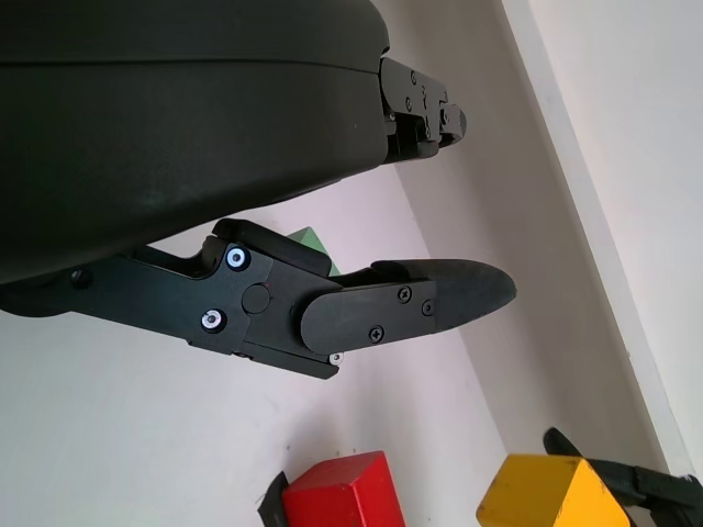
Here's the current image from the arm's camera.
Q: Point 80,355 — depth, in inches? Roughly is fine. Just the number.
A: 6
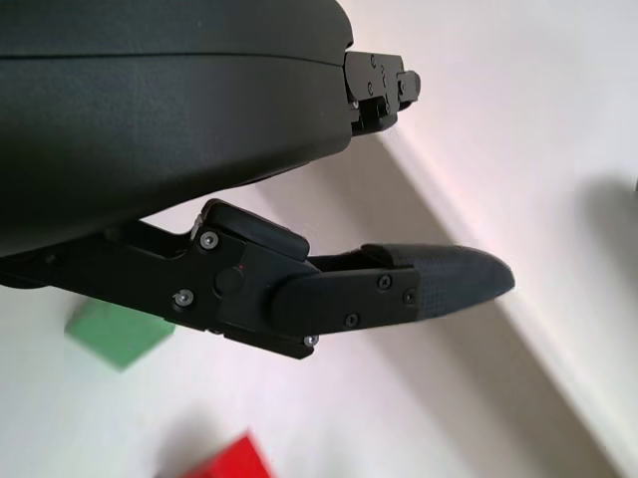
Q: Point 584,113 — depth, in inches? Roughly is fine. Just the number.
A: 21
